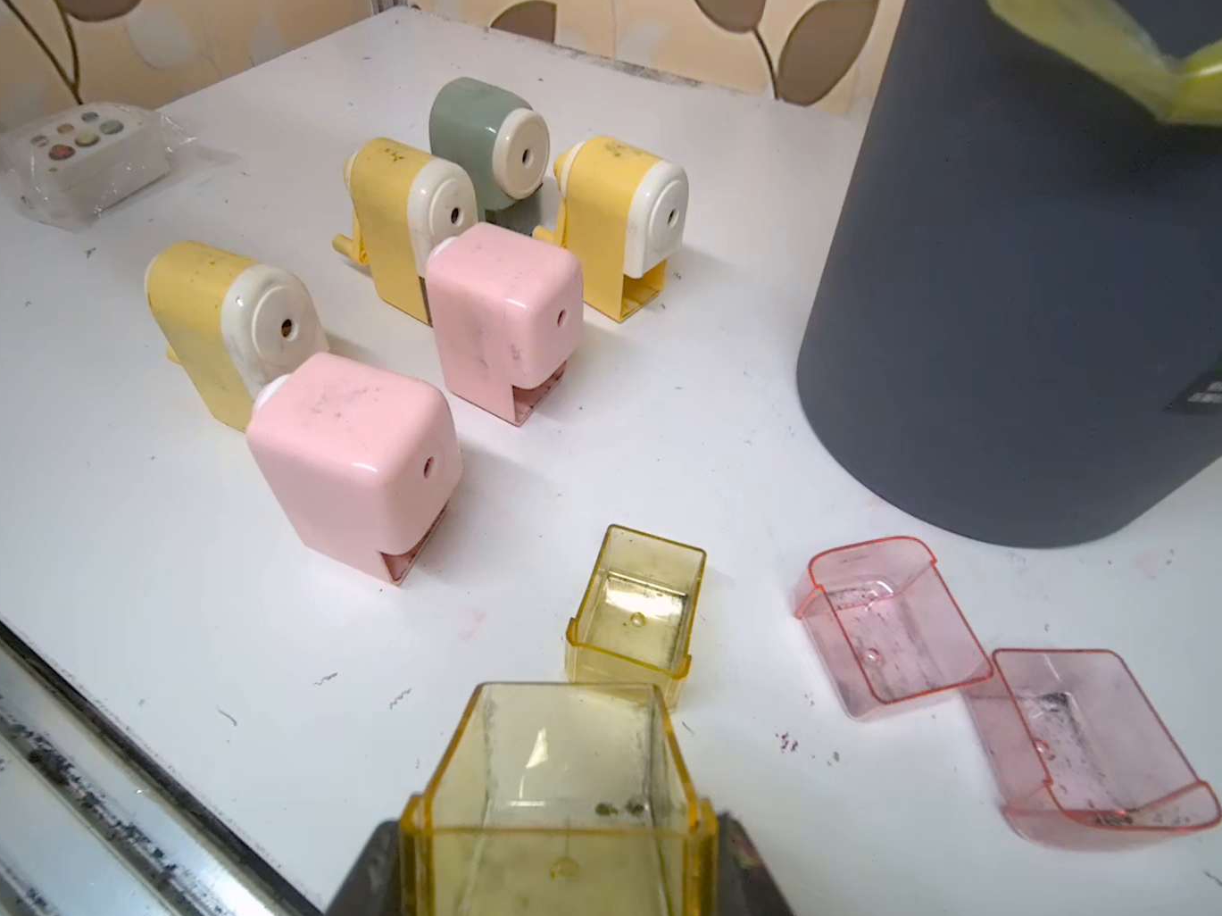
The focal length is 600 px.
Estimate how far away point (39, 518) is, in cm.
30.6
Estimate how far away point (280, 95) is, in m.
0.635
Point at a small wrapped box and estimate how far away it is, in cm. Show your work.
Position in the image: (87, 165)
Endpoints: (9, 202), (155, 111)
Apparent size = √((155 − 9)² + (202 − 111)²) = 172 px
Physical size ≈ 13.4 cm
Depth = focal length × physical size ÷ apparent size = 600 × 13.4 ÷ 172 = 46.7 cm
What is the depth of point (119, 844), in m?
0.221
